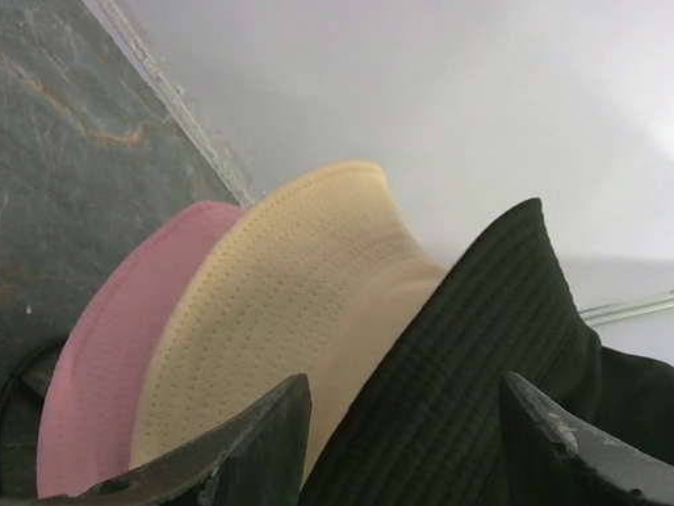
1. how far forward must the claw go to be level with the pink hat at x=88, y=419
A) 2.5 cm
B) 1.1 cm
B)
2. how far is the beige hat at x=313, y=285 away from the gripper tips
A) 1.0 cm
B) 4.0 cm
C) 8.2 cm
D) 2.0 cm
C)
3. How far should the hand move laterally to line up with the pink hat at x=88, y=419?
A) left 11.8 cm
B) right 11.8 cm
A)
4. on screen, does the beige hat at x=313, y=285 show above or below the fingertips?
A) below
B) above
B)
